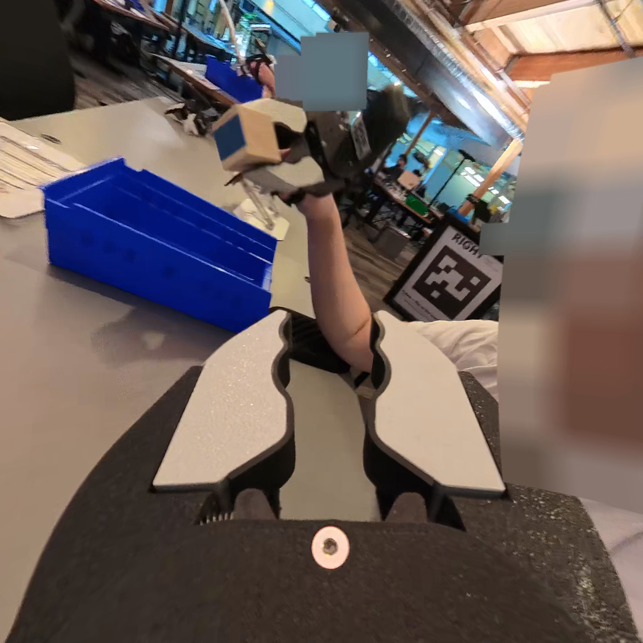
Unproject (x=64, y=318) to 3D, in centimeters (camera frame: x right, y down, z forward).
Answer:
(-29.2, -0.1, 36.6)

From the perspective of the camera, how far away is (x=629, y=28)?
3268mm

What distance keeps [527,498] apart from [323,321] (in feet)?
1.54

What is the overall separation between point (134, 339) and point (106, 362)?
48 millimetres

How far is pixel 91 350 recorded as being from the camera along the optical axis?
35.4cm

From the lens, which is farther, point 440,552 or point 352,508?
point 352,508

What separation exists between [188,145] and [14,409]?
1229 mm

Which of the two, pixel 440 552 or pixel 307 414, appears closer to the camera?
pixel 440 552

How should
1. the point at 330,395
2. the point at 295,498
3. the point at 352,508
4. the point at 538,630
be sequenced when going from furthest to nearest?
the point at 330,395
the point at 352,508
the point at 295,498
the point at 538,630

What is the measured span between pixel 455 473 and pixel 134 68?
6594 mm

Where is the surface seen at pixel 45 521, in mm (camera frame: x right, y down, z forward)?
(-204, 150, 232)

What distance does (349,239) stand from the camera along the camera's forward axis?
4.15 meters

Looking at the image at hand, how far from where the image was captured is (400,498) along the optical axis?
0.190 ft

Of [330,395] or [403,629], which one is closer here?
[403,629]

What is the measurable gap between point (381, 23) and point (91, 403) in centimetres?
667.4

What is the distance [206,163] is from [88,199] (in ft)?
2.69

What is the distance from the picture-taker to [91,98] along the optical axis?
3029 millimetres

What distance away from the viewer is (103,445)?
288mm

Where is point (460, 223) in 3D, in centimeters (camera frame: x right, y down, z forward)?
(36.7, -25.0, 79.0)

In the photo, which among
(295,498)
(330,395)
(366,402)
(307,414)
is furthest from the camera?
(366,402)

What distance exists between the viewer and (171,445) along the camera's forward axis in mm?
70

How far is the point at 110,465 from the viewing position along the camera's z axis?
6.6cm

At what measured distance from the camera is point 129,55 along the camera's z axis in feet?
15.25
